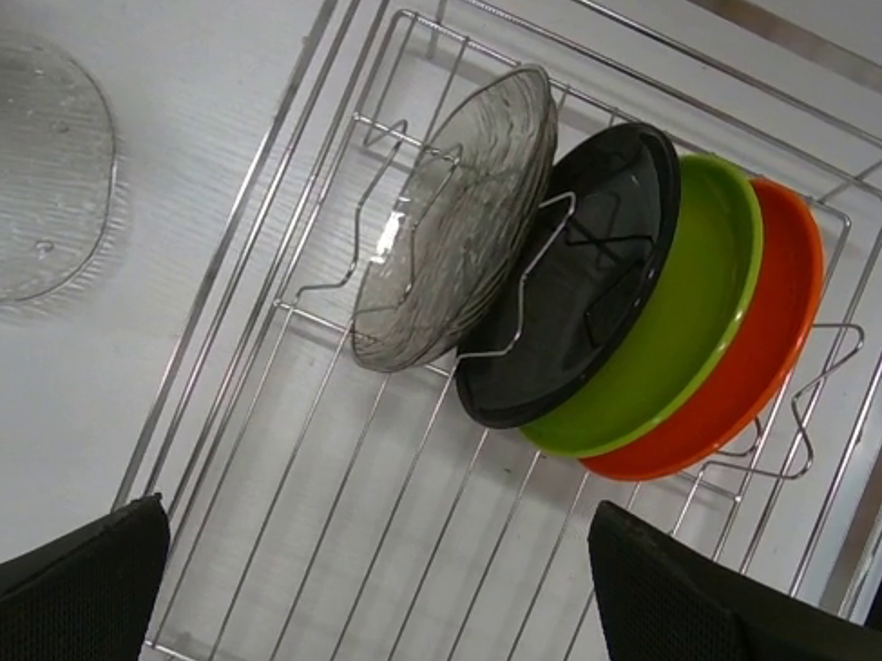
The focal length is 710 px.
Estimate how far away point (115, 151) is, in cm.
38.9
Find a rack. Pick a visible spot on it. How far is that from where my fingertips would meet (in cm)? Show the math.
Where the fingertips would meet: at (376, 517), depth ≈ 14.9 cm
Rack: at (375, 600), depth ≈ 40.6 cm
Forward = object depth - fingertip depth = 40.6 - 14.9 = 25.7 cm
Right of the fingertips ≈ -1.1 cm
Down from the fingertips ≈ 7.6 cm
Straight-line distance = √(forward² + right² + down²) = √(25.7² + (-1.1)² + 7.6²) = 26.8 cm
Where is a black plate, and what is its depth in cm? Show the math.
Pixel: (589, 290)
Opposite edges: (498, 427), (656, 129)
Span in the image = √((656 - 498)² + (427 - 129)²) = 337 px
True span ≈ 13.9 cm
Distance = focal length × true span / span in the image = 710 × 13.9 / 337 = 29.3 cm
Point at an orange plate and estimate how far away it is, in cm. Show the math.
Pixel: (761, 355)
Opposite edges: (649, 479), (810, 212)
Span in the image = √((810 - 649)² + (479 - 212)²) = 312 px
True span ≈ 12.4 cm
Distance = focal length × true span / span in the image = 710 × 12.4 / 312 = 28.2 cm
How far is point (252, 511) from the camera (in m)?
0.400
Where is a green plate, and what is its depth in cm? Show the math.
Pixel: (685, 328)
Opposite edges: (584, 456), (747, 180)
Span in the image = √((747 - 584)² + (456 - 180)²) = 321 px
True span ≈ 13.0 cm
Distance = focal length × true span / span in the image = 710 × 13.0 / 321 = 28.8 cm
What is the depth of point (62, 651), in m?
0.104
